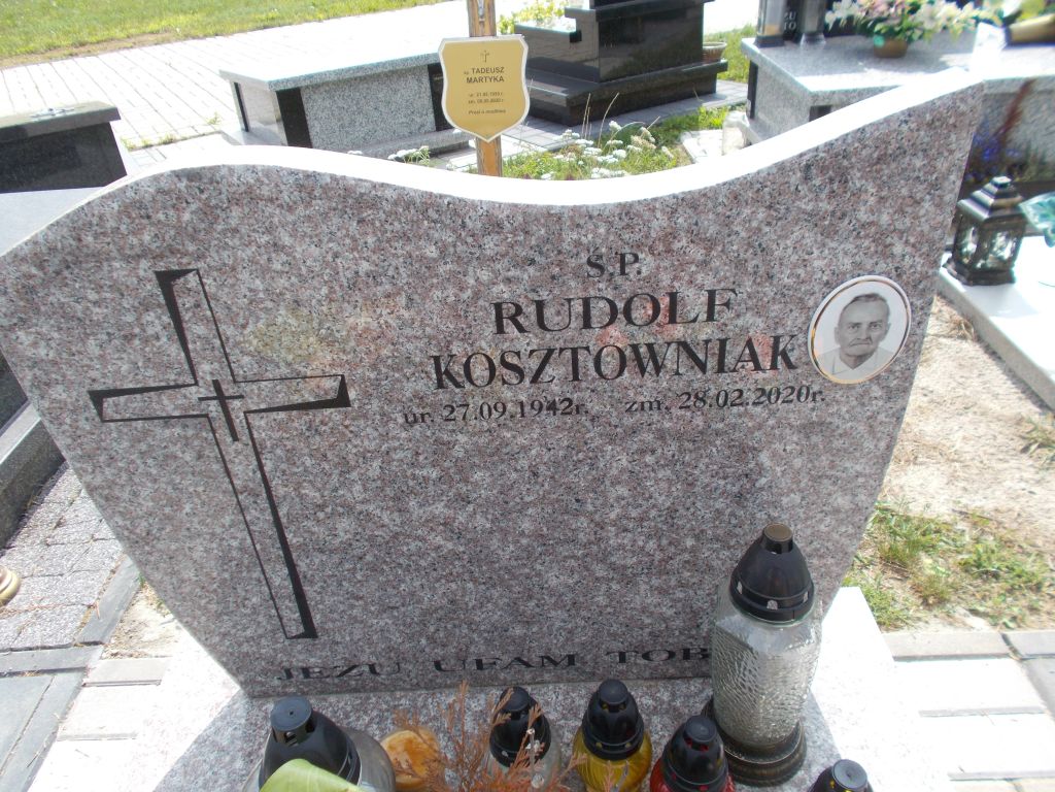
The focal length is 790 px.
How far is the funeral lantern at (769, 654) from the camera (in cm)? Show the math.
Edges: (781, 524), (746, 785)
Actual span: about 29.6 cm
Span in the image = sqrt((781 - 746)^2 + (785 - 524)^2) = 263 px
Distance from the camera = focal length * actual span / span in the image = 790 * 29.6 / 263 = 88.9 cm
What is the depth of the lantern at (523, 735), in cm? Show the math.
Edges: (533, 696), (533, 786)
Actual span: about 9.9 cm
Span in the image = 786 - 696 = 90 px
Distance from the camera = focal length * actual span / span in the image = 790 * 9.9 / 90 = 86.9 cm
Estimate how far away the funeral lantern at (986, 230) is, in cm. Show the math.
Edges: (1000, 175), (977, 286)
Actual span: about 33.4 cm
Span in the image = sqrt((1000 - 977)^2 + (286 - 175)^2) = 113 px
Distance from the camera = focal length * actual span / span in the image = 790 * 33.4 / 113 = 233.5 cm
